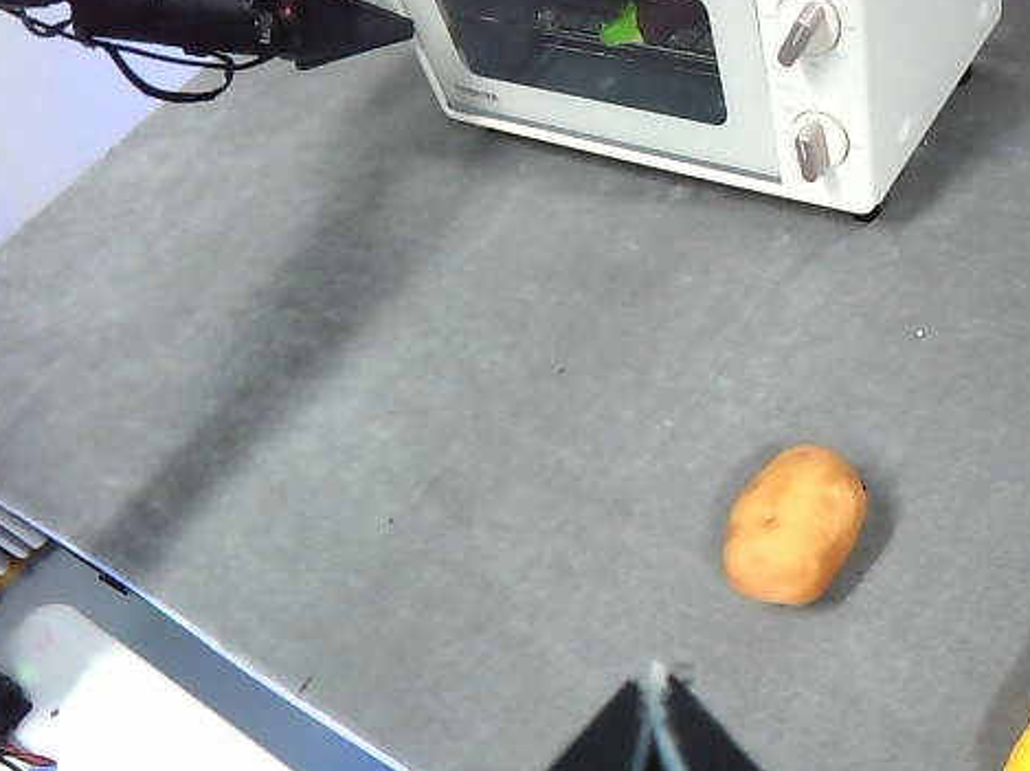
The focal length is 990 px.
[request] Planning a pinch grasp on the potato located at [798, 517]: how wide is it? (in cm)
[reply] roughly 6.2 cm
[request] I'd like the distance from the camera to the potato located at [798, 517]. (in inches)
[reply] roughly 18.9 in
